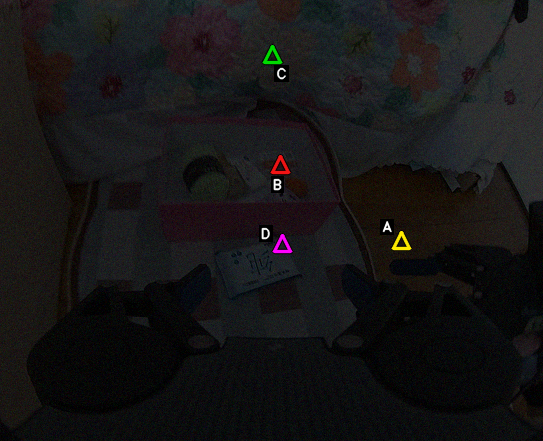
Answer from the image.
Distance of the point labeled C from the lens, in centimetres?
approx. 37.8 cm
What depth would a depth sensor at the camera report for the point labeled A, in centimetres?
approx. 55.3 cm
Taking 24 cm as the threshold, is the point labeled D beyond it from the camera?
yes
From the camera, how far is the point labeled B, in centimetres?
approx. 52.3 cm
